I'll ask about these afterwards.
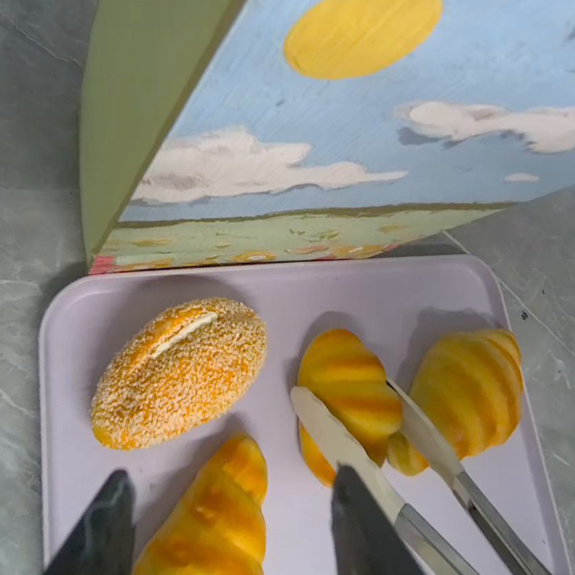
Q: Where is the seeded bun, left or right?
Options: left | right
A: left
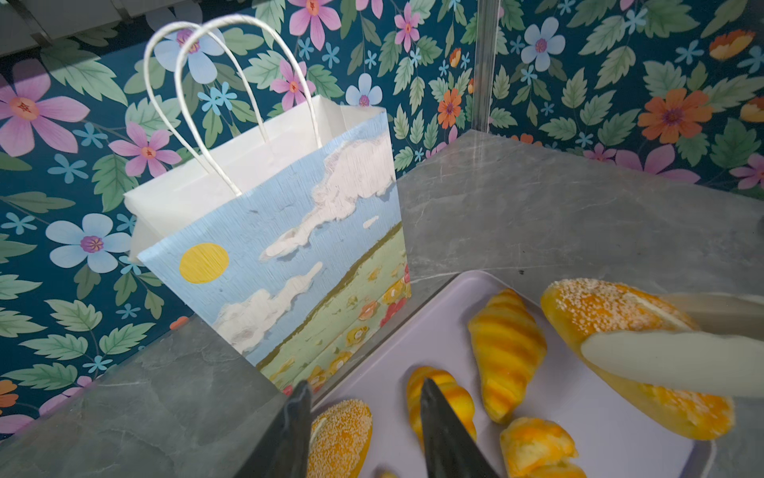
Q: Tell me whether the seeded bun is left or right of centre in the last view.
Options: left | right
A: right
